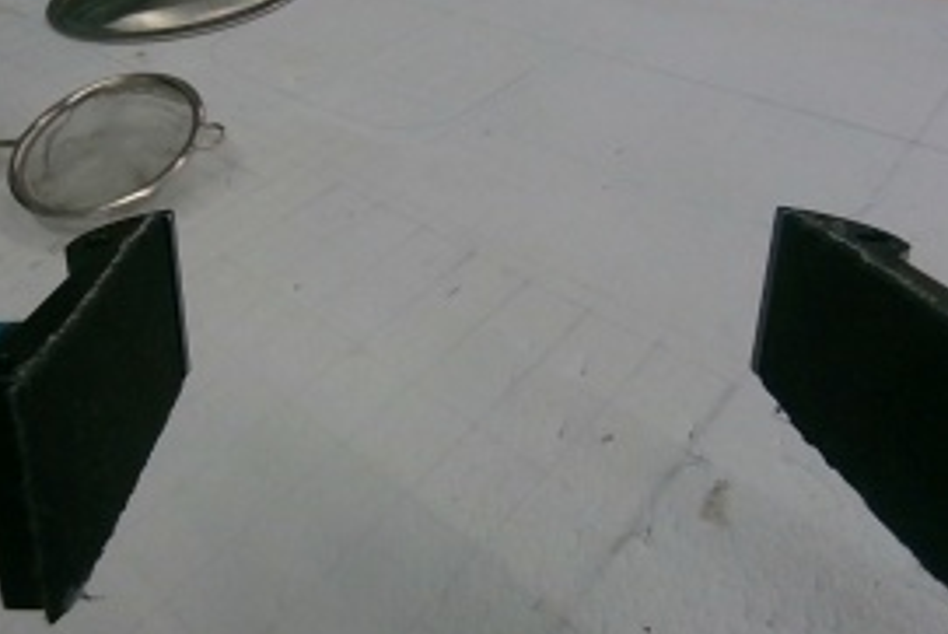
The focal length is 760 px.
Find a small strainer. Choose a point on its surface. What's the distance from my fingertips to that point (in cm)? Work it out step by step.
Where the fingertips would meet: at (451, 267), depth ≈ 11.2 cm
Small strainer: at (110, 141), depth ≈ 28.6 cm
Ahead = object depth − fingertip depth = 28.6 − 11.2 = 17.4 cm
Right of the fingertips ≈ -11.4 cm
Down from the fingertips ≈ -3.7 cm
Total distance = √(ahead² + right² + down²) = √(17.4² + (-11.4)² + (-3.7)²) = 21.1 cm
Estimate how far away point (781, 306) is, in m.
0.095
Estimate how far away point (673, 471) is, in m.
0.162
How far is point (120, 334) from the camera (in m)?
0.079
